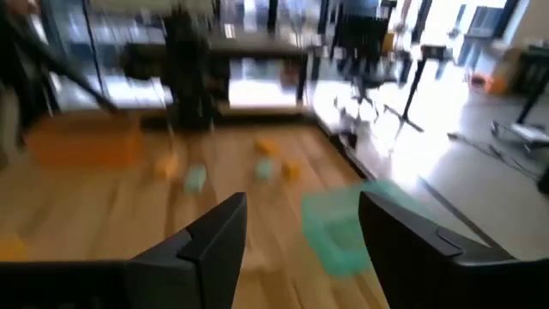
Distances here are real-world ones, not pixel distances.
- range pixel (337, 106) to pixel (178, 208): 10.5 ft
- pixel (514, 57) vs pixel (221, 215) farther: Pixel (514, 57)
- sensor-to-pixel (536, 117) distance: 11.5 ft
- pixel (496, 89)/pixel (337, 106) closer to camera: Pixel (337, 106)
- pixel (270, 31) depth (from camera): 4.9 ft
- camera range to pixel (178, 208): 1.6 ft
- real distance pixel (496, 89) to pixel (270, 31): 16.1 ft
